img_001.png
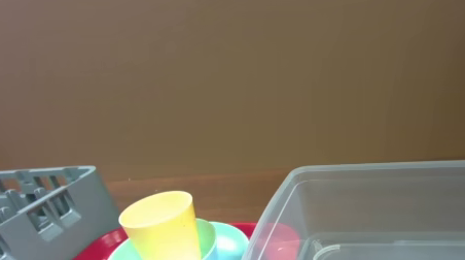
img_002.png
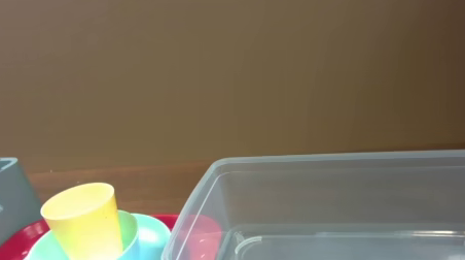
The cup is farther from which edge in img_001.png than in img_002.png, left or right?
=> left
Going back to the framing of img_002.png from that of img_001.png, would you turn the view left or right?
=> right
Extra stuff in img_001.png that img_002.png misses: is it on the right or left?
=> left
